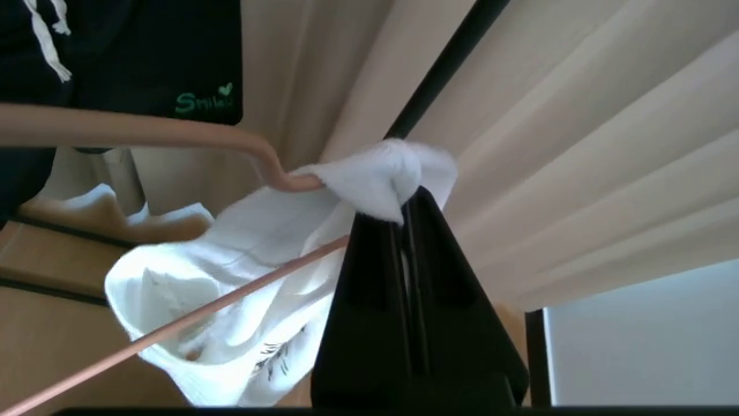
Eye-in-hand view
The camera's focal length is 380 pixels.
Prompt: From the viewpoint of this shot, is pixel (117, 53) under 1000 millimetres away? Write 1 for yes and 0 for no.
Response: 1

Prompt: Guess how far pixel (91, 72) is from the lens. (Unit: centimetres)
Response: 42.4 centimetres, roughly.

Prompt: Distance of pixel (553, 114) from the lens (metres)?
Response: About 0.626 metres from the camera.

